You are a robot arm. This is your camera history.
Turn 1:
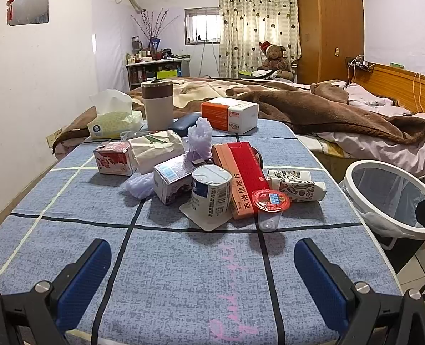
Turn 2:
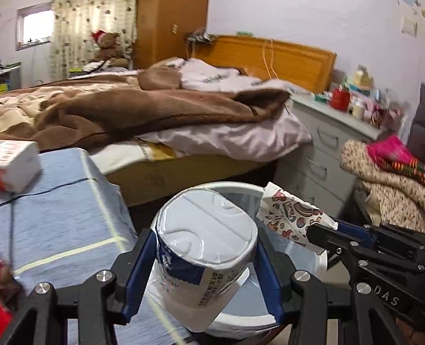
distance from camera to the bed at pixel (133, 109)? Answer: 25.4 inches
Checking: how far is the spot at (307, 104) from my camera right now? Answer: 30.3 inches
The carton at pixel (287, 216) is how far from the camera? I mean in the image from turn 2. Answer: 7.5 inches
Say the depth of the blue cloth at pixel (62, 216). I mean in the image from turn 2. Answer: 10.2 inches
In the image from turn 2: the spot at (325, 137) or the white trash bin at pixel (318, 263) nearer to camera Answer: The white trash bin at pixel (318, 263)
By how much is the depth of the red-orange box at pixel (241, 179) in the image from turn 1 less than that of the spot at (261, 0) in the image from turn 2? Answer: 38.3 inches
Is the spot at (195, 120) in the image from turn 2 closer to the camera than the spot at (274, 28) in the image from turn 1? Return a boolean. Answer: True
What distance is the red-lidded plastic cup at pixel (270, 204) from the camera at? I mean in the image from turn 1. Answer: 9.3 inches
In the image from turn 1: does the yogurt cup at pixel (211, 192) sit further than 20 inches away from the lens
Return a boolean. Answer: False
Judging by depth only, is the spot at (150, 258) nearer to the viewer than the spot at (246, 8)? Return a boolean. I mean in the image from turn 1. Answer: True
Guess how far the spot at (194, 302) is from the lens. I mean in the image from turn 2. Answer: 4.0 inches
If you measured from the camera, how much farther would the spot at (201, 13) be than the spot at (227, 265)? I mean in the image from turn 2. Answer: 66.1 inches
